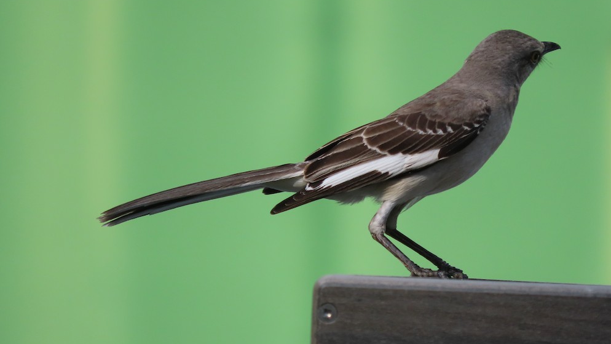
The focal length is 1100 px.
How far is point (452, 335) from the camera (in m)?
0.432
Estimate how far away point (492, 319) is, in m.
0.434
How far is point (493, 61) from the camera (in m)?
0.578
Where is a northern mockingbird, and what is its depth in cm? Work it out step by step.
Location: (394, 152)
Edges: (103, 222), (557, 48)
Span in the image = sqrt((557 - 103)^2 + (222 - 48)^2) = 486 px
True span: about 23.8 cm
Depth = focal length * true span / span in the image = 1100 * 23.8 / 486 = 53.9 cm
